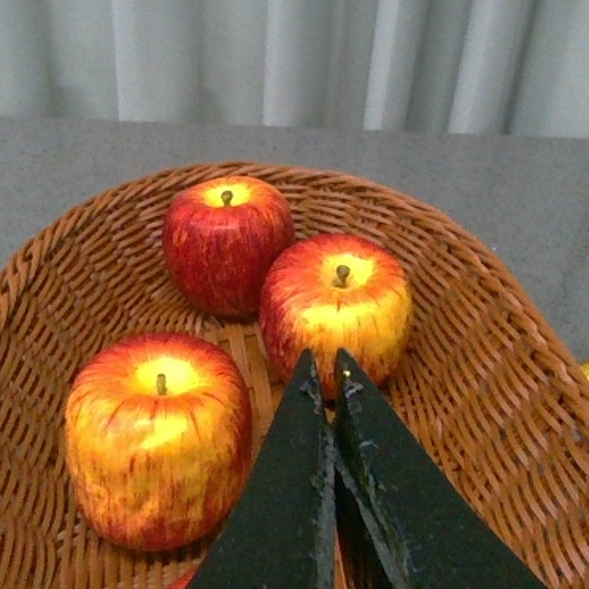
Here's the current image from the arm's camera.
Check this for me: is the round red-streaked apple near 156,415 narrower than 3cm?
A: Yes B: No
B
From the camera's view, to reach the apple basket near 488,389, which way must the round red-streaked apple travel horizontally?
A: left B: right
B
